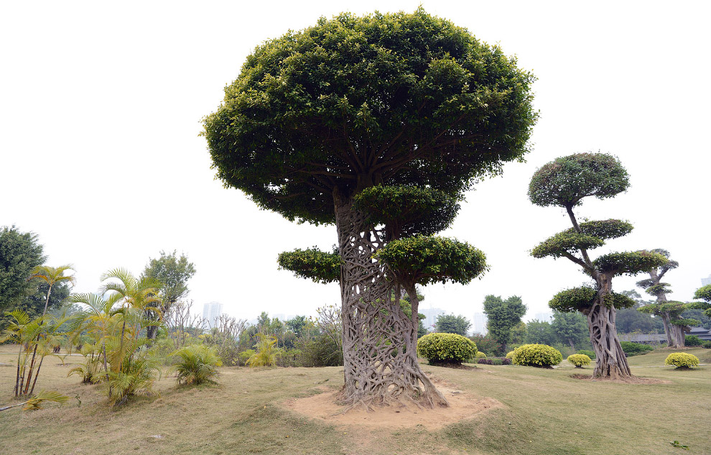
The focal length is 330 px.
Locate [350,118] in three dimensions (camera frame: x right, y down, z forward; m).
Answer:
(-0.10, -2.29, 6.86)

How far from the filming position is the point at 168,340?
1241 cm

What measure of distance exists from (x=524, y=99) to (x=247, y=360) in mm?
17722

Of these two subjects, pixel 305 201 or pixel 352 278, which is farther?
pixel 305 201

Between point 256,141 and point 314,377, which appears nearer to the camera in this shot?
point 256,141

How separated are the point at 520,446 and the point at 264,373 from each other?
9939mm

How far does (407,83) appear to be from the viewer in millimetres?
6746

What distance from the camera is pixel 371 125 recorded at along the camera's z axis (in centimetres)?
664

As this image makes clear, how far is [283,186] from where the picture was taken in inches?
349

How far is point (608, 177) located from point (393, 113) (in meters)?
11.1

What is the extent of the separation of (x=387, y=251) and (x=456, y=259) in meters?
1.36

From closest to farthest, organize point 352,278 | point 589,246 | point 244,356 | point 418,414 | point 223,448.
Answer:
1. point 223,448
2. point 418,414
3. point 352,278
4. point 589,246
5. point 244,356

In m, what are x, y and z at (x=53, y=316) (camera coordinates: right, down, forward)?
(-7.97, 2.35, 8.59)

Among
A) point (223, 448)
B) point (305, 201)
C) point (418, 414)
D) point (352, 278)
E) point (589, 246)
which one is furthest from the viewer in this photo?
point (589, 246)

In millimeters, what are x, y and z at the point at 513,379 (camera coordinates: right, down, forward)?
(5649, 5405, 11617)

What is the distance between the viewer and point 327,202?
373 inches

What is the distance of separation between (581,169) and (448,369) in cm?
984

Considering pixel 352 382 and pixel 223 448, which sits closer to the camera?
pixel 223 448

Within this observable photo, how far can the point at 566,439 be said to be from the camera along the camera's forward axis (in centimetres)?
566

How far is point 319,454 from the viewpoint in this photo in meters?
4.84

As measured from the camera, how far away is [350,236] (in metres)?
8.12

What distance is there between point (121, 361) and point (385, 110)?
8374 millimetres

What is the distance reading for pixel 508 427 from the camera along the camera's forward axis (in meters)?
5.92
